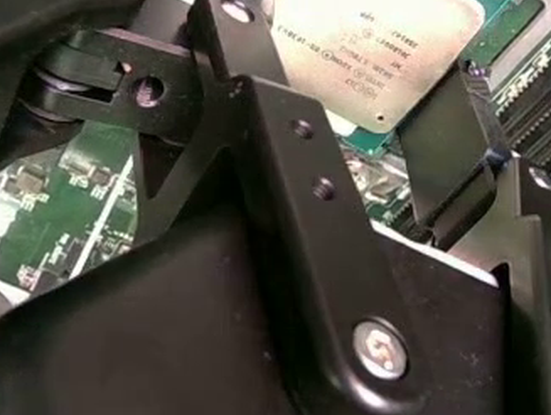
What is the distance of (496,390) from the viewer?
0.08 meters

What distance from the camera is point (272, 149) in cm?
8.3

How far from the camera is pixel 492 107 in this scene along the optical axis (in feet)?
0.47

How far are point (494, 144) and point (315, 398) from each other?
8.6cm

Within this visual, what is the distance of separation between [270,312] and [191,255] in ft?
0.04

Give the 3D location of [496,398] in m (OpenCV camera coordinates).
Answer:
(0.026, 0.023, 0.080)

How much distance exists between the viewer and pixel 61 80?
104mm

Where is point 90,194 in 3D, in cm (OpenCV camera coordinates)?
(-5.3, -0.4, 19.6)

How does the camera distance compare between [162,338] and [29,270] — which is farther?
[29,270]

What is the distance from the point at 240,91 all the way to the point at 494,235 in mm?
52

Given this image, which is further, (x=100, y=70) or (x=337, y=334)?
(x=100, y=70)

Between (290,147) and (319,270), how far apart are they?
21 mm

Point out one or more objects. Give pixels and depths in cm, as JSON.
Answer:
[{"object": "cpu", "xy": [378, 5], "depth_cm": 14.1}]

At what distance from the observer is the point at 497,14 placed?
0.466 feet

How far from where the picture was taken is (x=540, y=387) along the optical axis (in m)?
0.08

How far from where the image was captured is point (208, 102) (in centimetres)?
10.3

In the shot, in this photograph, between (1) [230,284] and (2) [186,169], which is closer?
(1) [230,284]

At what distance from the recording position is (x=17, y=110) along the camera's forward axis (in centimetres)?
10.2
